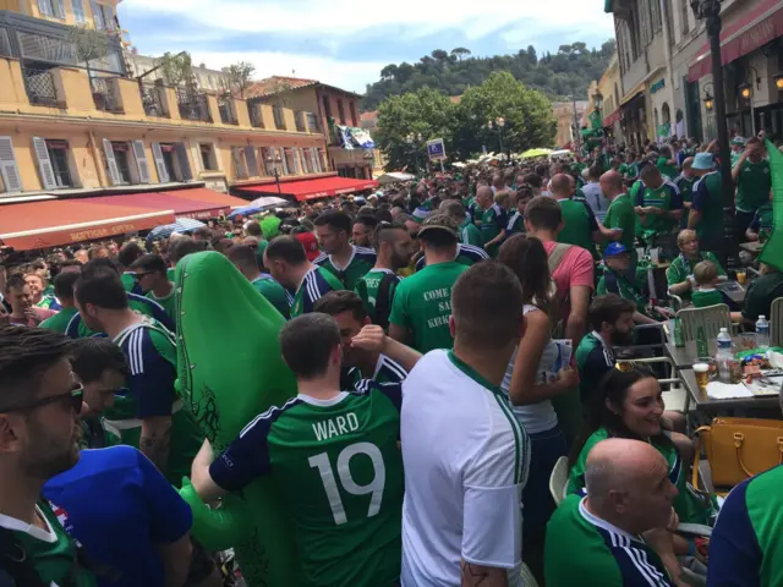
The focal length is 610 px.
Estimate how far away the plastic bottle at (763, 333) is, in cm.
444.9
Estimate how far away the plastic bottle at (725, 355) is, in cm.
426.2
